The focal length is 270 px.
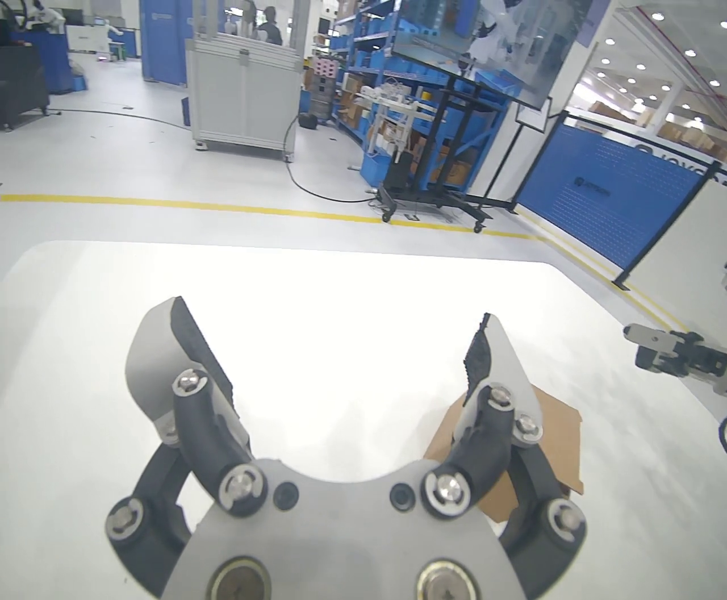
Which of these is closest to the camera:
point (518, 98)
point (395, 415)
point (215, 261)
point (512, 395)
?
point (512, 395)

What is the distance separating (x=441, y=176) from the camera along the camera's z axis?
246.9 centimetres

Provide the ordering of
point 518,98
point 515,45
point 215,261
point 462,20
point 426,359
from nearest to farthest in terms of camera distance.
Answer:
point 426,359 → point 215,261 → point 462,20 → point 515,45 → point 518,98

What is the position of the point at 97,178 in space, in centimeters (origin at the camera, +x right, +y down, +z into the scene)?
(-169.4, -85.6, 172.4)

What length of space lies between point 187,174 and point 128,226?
2.833 ft

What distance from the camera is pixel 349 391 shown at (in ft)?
0.925

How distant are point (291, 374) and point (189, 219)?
1.668 meters

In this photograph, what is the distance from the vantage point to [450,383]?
1.054ft

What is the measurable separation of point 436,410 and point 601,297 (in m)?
2.623

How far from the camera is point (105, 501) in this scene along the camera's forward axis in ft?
0.560

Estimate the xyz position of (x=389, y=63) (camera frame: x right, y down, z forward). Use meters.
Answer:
(0.534, -3.075, 3.319)

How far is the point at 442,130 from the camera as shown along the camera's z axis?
7.759ft

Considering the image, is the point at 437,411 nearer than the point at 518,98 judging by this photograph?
Yes

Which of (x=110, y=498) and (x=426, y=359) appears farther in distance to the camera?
(x=426, y=359)

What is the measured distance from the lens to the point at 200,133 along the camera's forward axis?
242.2cm

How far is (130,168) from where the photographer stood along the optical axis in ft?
6.306

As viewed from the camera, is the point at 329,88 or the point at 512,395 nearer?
the point at 512,395

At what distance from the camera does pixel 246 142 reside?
2587mm

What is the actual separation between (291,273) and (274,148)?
2.835m

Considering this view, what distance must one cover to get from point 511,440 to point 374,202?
2.540 m

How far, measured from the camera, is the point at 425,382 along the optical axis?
31.3cm

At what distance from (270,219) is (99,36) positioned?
6387 millimetres

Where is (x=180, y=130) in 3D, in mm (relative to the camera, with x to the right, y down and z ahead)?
(-1803, -1883, 2819)
